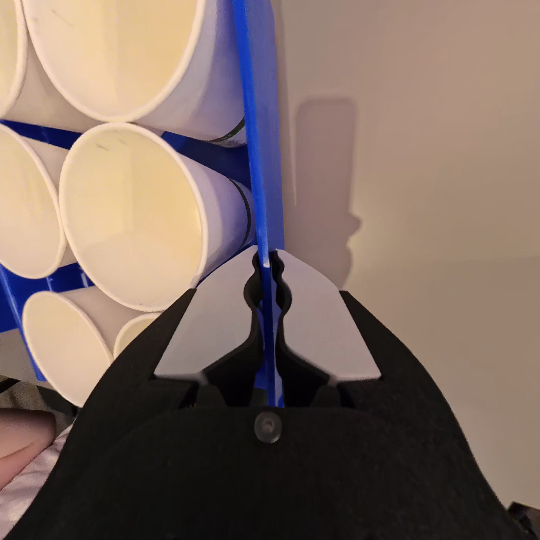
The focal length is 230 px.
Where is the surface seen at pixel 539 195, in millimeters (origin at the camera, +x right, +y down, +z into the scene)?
(206, -57, 174)

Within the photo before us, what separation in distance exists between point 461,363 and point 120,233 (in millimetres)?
314

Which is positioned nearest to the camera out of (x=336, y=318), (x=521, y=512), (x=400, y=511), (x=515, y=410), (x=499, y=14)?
(x=400, y=511)

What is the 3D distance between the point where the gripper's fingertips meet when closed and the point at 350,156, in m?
0.12

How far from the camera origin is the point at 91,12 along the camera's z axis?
0.09 metres

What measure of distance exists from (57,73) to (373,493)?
6.40 inches

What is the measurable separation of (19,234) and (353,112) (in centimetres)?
24.5

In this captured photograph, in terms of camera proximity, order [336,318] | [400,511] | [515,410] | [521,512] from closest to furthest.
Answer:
[400,511] < [336,318] < [515,410] < [521,512]

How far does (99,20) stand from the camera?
0.09 metres

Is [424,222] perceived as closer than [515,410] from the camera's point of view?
Yes

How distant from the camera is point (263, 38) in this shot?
0.10 meters

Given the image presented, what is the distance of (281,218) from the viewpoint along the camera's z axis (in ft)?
0.52

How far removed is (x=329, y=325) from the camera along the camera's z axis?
78 mm

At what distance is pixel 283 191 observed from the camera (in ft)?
0.70

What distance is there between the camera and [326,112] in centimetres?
18.8

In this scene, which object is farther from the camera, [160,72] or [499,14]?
[499,14]

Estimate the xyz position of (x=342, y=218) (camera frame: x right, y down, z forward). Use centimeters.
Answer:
(6.7, -4.8, 21.1)

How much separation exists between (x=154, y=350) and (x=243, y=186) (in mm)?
149

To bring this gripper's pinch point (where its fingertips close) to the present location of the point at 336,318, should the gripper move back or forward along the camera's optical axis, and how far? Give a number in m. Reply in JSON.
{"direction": "back", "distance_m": 0.062}

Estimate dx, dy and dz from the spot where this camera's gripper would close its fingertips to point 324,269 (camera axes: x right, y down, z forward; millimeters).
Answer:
(56, 10, 87)

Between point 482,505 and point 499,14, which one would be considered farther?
point 499,14

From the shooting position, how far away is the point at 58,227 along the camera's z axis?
12.9 cm

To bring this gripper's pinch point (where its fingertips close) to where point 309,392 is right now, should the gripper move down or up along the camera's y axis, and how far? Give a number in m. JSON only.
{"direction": "down", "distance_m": 0.047}

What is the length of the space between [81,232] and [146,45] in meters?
0.09

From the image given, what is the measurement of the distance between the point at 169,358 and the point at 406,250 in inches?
8.41

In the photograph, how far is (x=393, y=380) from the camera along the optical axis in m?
0.06

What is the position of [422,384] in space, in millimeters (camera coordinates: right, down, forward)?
(41, 31, 62)
